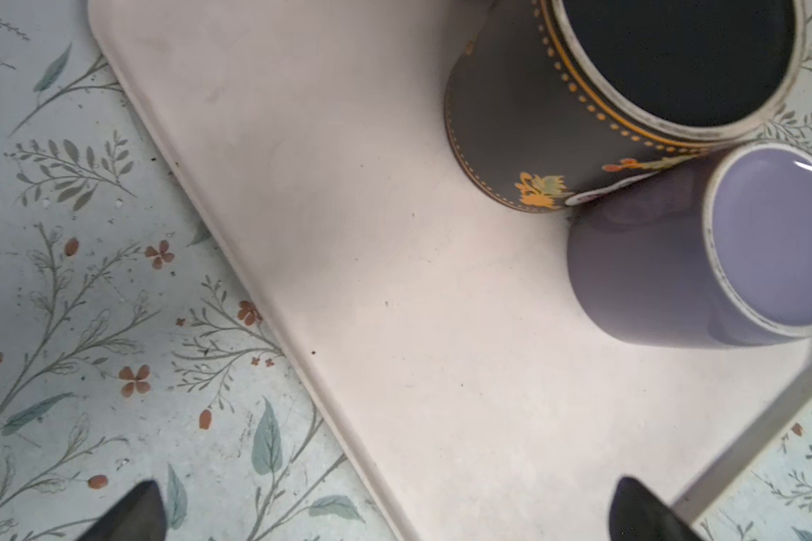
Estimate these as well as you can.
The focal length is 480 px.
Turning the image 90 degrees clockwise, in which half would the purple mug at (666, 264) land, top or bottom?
Bottom.

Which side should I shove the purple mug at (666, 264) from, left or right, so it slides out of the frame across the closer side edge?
Left.

